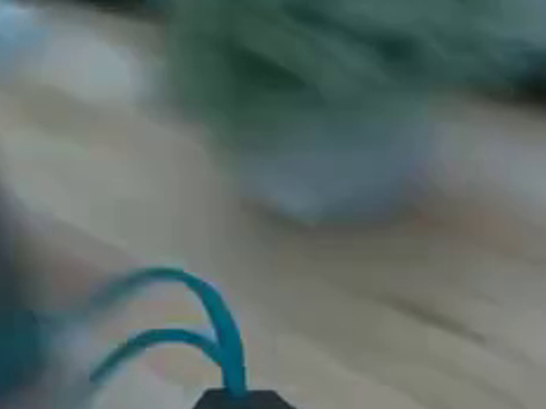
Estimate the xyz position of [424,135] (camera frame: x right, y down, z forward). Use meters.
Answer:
(0.065, -0.029, 0.352)

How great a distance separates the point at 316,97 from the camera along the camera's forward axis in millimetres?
284

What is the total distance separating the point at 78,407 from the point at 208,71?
0.135 m

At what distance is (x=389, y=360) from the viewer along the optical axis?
0.929 feet

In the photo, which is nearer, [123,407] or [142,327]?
[123,407]

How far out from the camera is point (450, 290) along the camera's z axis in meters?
0.306

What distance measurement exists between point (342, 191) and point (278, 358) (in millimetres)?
83

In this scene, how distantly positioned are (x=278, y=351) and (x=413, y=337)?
5.0 cm

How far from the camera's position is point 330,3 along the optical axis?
26.8 centimetres

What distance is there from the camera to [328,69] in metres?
0.266

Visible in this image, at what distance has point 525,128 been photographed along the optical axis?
381 millimetres

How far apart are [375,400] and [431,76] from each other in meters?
0.119

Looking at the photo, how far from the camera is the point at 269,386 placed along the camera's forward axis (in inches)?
10.99

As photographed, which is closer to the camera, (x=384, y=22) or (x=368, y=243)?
(x=384, y=22)

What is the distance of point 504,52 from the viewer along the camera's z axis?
0.324 metres

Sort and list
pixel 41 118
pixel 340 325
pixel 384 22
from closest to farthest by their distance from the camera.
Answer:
pixel 384 22 < pixel 340 325 < pixel 41 118

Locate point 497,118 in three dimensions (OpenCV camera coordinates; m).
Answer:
(0.105, -0.040, 0.390)
